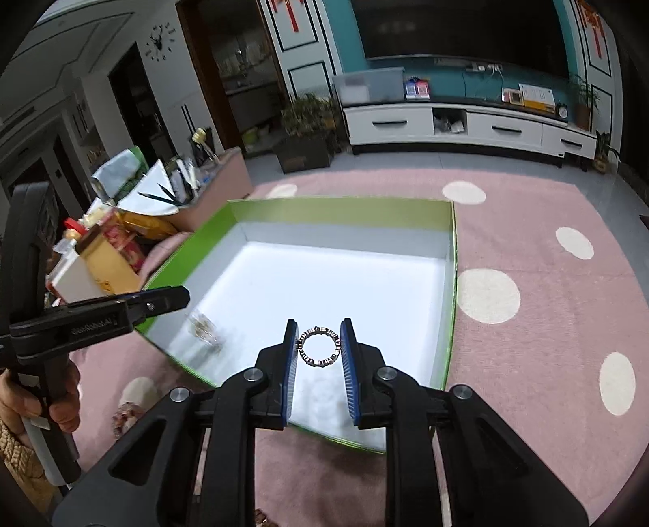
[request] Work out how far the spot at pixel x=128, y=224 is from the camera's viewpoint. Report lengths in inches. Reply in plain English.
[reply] Close to 14.3 inches.
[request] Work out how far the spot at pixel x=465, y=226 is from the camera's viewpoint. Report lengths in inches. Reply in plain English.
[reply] Close to 10.9 inches.
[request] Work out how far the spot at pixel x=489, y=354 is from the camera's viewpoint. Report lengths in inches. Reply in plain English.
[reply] Close to 6.3 inches.
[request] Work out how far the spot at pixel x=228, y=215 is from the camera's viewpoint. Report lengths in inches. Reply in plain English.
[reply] Close to 12.4 inches.
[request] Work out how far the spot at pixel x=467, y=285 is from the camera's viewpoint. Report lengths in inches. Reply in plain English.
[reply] Close to 8.5 inches.
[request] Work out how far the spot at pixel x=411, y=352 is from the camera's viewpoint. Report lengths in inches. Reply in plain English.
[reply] Close to 7.2 inches.
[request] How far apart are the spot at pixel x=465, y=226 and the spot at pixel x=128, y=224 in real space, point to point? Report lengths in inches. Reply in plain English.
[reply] The distance is about 21.8 inches.
